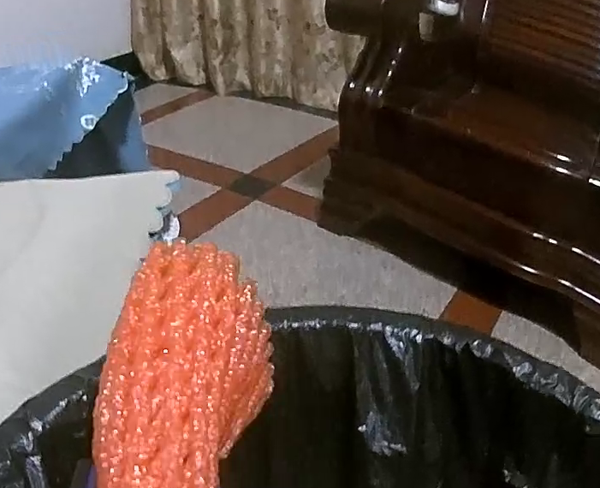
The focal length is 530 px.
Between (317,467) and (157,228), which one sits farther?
(157,228)

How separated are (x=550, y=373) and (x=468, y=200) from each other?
34.54 inches

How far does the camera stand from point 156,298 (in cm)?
12.4

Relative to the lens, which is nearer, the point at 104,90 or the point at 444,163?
the point at 104,90

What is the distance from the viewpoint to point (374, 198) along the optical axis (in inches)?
48.12

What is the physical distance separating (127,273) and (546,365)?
0.939 ft

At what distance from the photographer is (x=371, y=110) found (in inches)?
44.60

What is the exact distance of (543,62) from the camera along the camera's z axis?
1.315 metres

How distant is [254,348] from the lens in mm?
133

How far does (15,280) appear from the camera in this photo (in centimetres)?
33.6

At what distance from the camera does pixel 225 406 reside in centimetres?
11.4

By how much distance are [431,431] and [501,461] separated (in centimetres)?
4.4

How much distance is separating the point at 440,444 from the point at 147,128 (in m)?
1.870

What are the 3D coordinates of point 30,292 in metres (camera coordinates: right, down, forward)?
(-0.183, 0.029, 0.325)

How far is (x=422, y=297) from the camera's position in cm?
113.7

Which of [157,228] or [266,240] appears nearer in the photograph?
[157,228]

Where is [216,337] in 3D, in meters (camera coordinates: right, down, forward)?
(-0.020, 0.022, 0.122)

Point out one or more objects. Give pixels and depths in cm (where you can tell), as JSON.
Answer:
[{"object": "folded orange foam net", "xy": [175, 457]}, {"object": "dark wooden armchair", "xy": [517, 132], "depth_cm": 108.8}, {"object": "trash bin", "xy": [577, 406], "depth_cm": 22.8}]
